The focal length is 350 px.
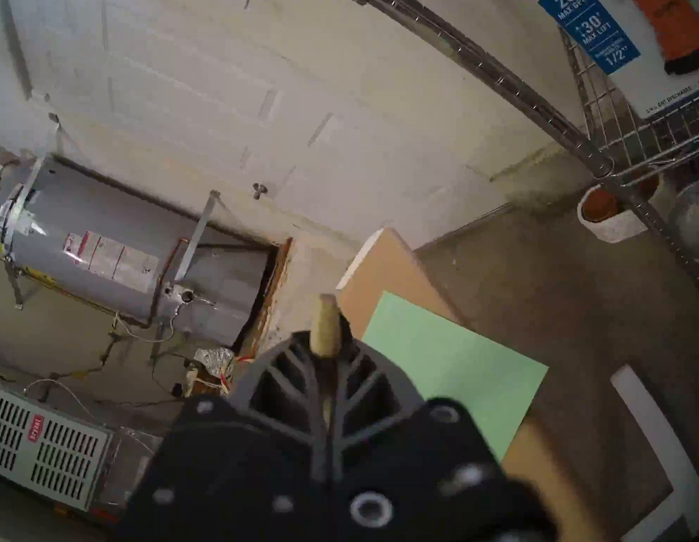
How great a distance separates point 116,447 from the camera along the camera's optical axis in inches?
53.08

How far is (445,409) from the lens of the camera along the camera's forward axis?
0.080 m

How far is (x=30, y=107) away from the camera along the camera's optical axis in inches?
49.57

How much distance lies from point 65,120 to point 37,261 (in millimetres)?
713

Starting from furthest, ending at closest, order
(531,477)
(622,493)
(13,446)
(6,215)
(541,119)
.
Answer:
(6,215) > (13,446) > (622,493) > (541,119) > (531,477)

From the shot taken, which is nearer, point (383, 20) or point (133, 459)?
point (383, 20)

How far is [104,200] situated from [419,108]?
5.300 feet

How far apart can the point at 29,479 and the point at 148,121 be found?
61.16 inches

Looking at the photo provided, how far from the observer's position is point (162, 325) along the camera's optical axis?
5.636ft

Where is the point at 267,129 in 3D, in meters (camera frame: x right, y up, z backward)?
(-0.301, 0.525, -1.212)

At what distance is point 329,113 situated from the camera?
107.2 centimetres

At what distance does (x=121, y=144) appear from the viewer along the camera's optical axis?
4.756ft

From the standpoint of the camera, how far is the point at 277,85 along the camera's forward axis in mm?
1014

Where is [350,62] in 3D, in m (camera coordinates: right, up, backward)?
(0.007, 0.563, -0.868)

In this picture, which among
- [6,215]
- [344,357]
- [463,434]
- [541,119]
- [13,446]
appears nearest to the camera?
[463,434]

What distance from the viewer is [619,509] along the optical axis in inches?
24.81

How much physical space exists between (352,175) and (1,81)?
5.559 feet

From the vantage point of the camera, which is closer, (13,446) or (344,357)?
(344,357)

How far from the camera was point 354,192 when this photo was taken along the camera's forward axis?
4.763ft

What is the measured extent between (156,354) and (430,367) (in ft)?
7.250

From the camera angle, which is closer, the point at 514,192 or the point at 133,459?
the point at 514,192

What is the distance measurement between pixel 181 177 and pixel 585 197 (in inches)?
65.94

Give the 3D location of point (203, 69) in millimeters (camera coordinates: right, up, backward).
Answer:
(-472, 658, -1002)
